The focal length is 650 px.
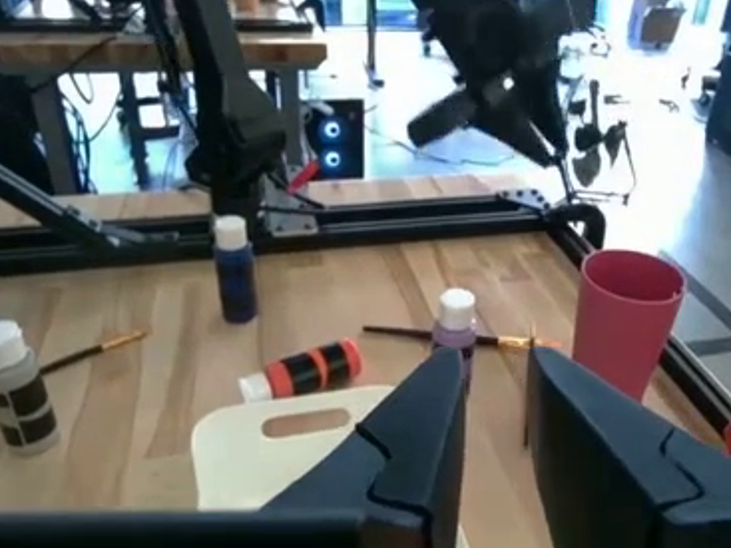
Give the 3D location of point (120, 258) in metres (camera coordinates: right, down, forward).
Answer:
(-0.254, -0.017, 0.720)

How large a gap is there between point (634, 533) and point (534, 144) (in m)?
0.475

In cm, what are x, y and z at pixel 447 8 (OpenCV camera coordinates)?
(6.1, -19.5, 47.2)

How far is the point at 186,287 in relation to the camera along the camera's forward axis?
2.252ft

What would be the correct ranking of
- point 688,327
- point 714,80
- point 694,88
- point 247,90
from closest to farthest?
point 247,90 < point 688,327 < point 714,80 < point 694,88

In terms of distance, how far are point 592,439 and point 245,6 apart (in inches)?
75.52

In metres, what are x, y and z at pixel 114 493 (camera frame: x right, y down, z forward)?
(-0.168, 0.149, 0.465)

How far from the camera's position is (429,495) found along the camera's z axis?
6.1cm

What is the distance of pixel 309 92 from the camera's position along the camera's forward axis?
2.506 m

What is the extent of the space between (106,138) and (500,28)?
9.433 ft

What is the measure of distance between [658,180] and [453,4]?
296.7 centimetres

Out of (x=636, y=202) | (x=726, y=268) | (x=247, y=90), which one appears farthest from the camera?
(x=636, y=202)

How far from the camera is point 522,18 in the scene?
0.455m

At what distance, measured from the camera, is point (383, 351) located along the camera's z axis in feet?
1.946

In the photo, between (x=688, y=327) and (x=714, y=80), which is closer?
(x=688, y=327)

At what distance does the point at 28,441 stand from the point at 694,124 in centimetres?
416.1

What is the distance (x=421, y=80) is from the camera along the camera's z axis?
447.9cm

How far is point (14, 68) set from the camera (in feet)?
5.250

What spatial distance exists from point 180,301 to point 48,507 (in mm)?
246

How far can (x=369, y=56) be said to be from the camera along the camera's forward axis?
180.30 inches

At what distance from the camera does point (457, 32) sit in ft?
1.561

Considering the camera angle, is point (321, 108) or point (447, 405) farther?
point (321, 108)

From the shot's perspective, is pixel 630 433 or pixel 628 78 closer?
pixel 630 433
